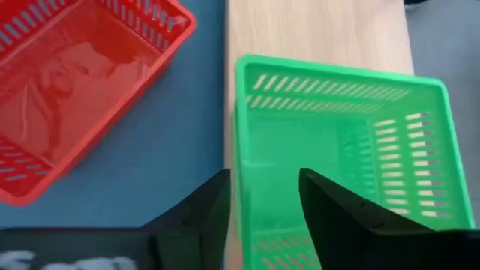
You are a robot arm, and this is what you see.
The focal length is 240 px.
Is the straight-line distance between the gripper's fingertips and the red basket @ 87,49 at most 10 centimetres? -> no
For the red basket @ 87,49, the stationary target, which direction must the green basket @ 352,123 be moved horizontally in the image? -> left
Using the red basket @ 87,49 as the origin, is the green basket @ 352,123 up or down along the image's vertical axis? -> down
